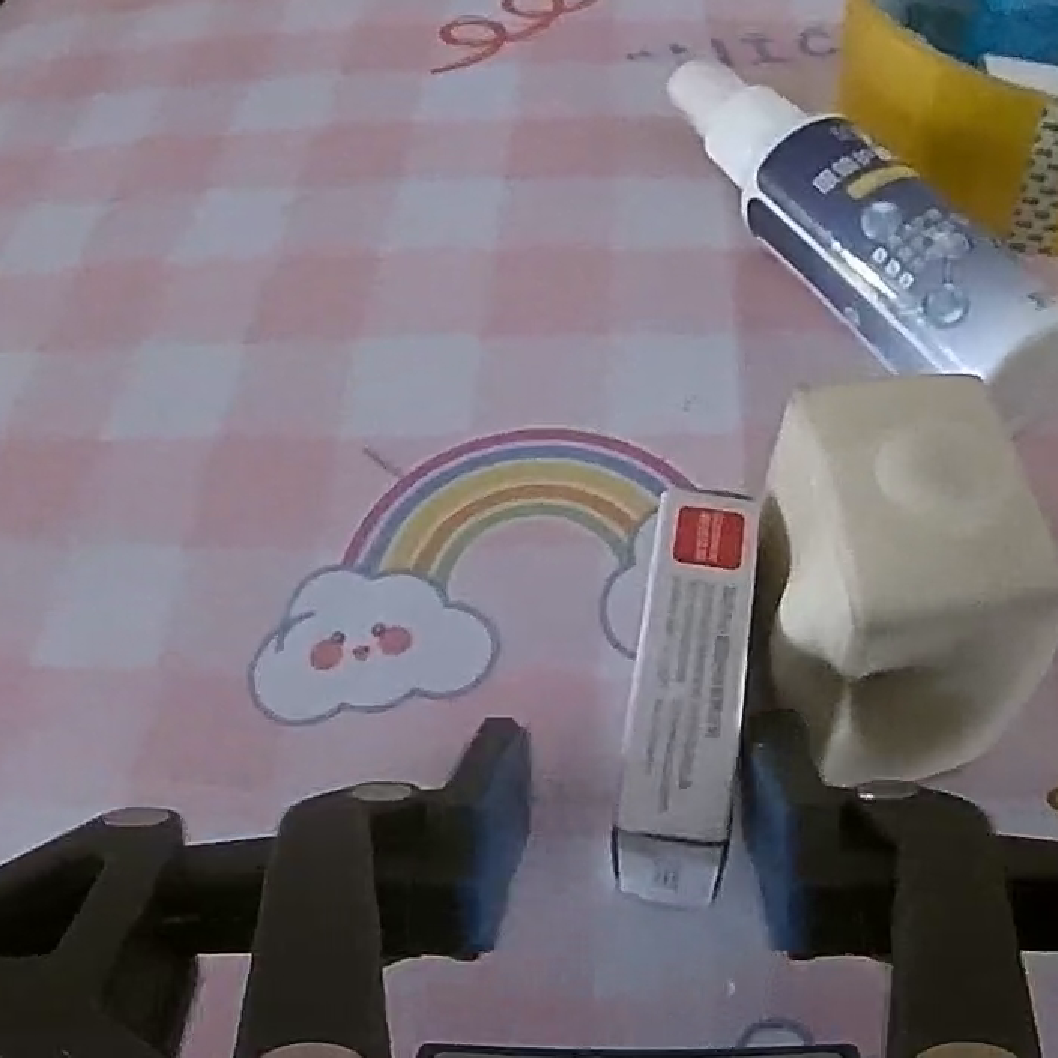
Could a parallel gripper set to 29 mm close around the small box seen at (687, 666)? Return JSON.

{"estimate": true}

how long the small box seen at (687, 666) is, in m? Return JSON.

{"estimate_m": 0.055}

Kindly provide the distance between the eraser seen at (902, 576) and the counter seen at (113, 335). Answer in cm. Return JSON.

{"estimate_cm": 18.7}

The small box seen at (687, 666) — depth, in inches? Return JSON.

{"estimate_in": 5.5}

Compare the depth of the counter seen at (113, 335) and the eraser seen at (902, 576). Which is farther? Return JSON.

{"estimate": "counter"}

